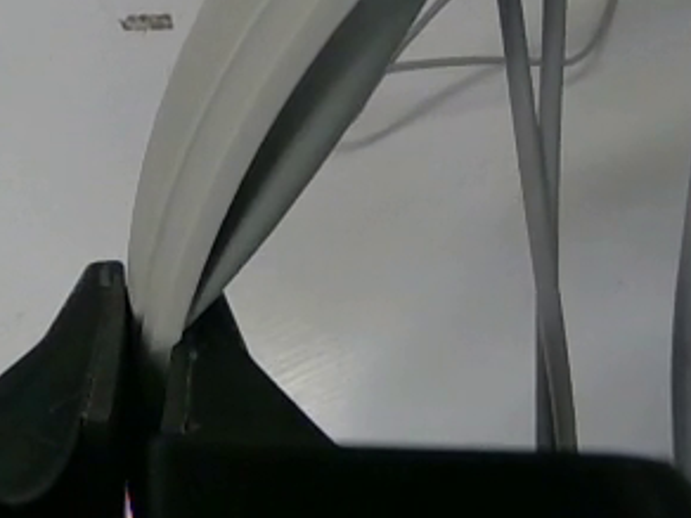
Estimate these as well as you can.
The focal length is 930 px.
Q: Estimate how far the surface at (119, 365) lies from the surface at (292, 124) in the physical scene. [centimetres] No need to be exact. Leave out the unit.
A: 3
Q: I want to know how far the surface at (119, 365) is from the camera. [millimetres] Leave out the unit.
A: 102
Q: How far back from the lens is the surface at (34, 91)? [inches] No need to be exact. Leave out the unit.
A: 20
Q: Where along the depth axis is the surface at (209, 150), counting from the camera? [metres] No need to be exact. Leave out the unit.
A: 0.11
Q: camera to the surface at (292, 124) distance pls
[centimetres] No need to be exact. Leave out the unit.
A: 11
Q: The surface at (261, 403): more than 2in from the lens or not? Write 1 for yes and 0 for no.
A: 1
